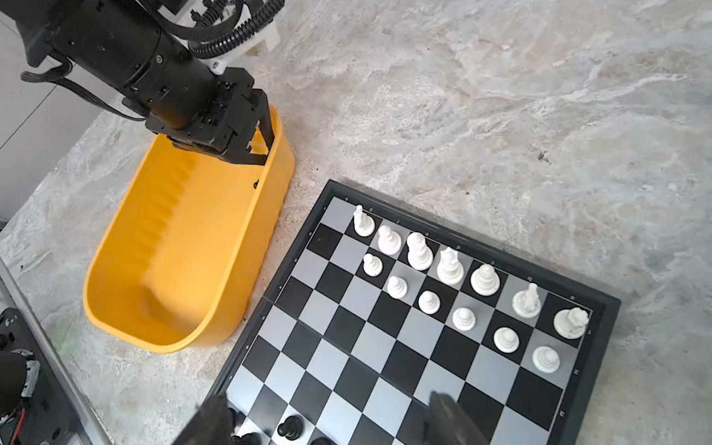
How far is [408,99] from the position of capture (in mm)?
409

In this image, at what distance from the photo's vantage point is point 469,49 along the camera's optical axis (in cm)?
41.2

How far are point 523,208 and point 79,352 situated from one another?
0.487 meters

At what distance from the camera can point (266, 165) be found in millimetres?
339

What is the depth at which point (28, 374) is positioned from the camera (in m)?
0.379

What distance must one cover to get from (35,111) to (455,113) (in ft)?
2.082

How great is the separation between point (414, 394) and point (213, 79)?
0.277 m

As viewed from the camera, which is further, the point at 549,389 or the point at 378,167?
the point at 378,167

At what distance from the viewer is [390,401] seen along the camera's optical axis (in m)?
0.284

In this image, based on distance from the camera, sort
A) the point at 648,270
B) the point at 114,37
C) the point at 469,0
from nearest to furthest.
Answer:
the point at 114,37
the point at 648,270
the point at 469,0

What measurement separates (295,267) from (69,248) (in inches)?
13.60

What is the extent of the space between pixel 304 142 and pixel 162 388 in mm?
281

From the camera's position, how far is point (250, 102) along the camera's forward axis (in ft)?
0.985

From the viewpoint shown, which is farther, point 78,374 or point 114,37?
point 78,374

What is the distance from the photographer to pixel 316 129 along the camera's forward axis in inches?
16.82

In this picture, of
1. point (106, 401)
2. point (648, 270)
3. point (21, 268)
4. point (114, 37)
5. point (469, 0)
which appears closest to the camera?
point (114, 37)

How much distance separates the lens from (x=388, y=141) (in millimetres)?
396

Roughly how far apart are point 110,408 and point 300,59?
0.435 m

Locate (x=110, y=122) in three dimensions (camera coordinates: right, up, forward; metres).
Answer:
(-0.386, 0.147, 0.541)

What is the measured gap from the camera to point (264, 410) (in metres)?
0.305

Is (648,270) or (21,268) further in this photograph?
(21,268)

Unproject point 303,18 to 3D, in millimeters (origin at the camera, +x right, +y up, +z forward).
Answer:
(-77, 273, 509)

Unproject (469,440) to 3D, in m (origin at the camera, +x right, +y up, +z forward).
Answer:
(0.022, -0.041, 0.078)
